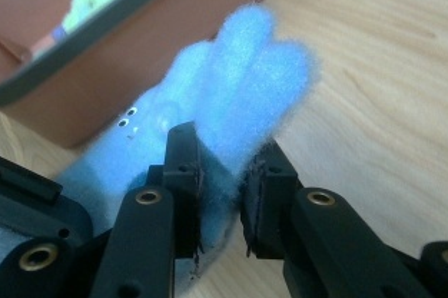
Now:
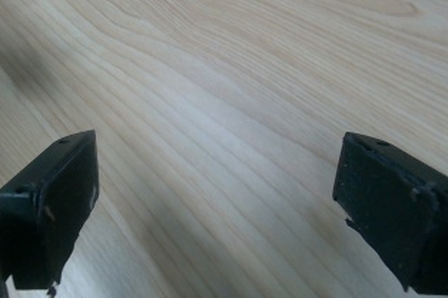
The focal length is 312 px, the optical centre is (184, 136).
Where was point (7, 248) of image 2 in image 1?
on the gripper
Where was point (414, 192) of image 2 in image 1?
on the gripper
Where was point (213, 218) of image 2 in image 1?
out of view
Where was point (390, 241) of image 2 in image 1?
on the gripper
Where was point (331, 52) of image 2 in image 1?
out of view
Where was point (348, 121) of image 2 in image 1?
out of view
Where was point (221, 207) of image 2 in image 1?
out of view
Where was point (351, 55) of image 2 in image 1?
out of view
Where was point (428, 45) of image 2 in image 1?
out of view
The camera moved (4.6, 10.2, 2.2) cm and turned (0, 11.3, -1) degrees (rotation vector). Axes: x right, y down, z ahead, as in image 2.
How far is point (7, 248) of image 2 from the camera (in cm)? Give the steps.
Match in image 1: it moves with the camera, so can't triangulate
Estimated depth ≈ 6.3 cm
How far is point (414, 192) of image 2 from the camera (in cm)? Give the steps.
Match in image 1: it moves with the camera, so can't triangulate
Estimated depth ≈ 6.5 cm
